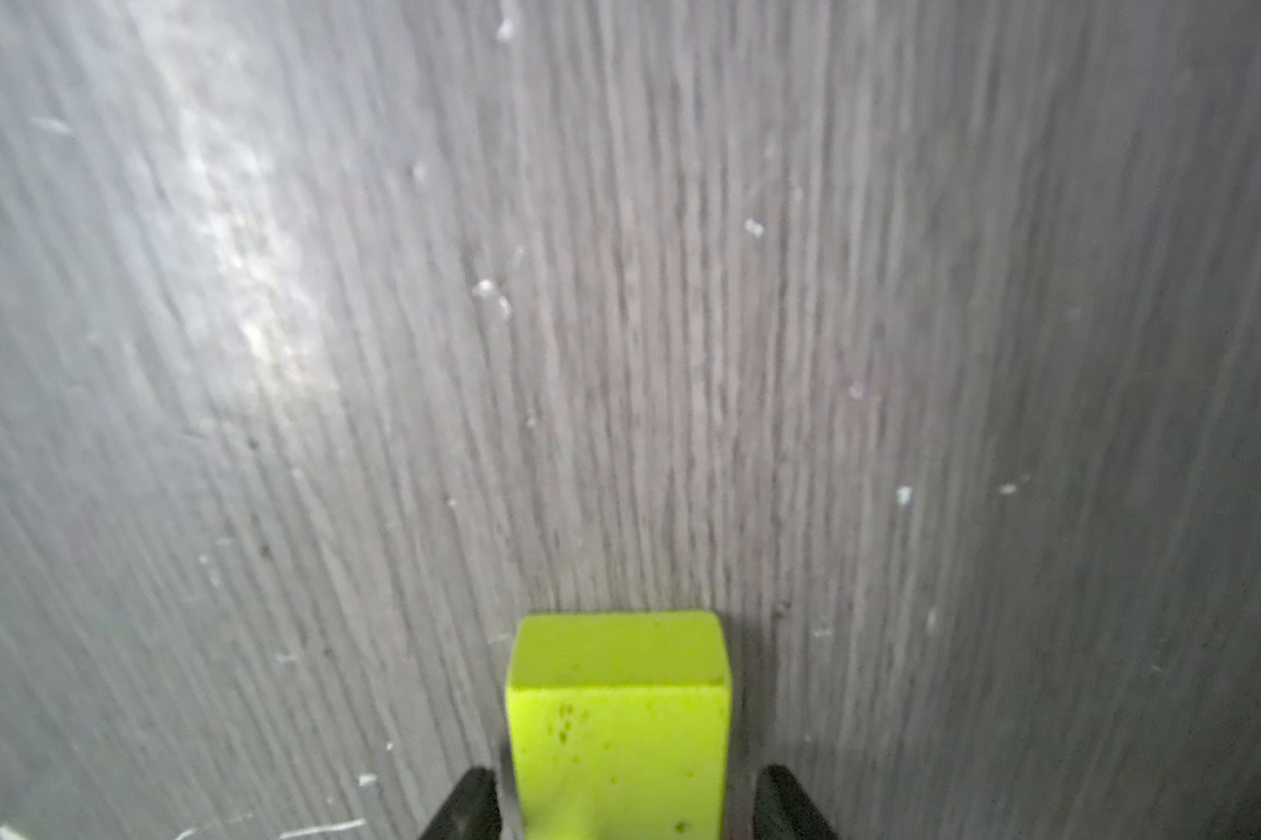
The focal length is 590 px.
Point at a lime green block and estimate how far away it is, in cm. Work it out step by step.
Location: (617, 687)
Edge pixels: (518, 792), (724, 792)
Apparent span = 724 - 518 = 206 px
Actual span ≈ 2.8 cm
Depth = focal length × actual span / apparent span = 590 × 2.8 / 206 = 8.0 cm
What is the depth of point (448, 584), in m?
0.084
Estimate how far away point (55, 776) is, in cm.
9.9
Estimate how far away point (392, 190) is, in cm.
6.4
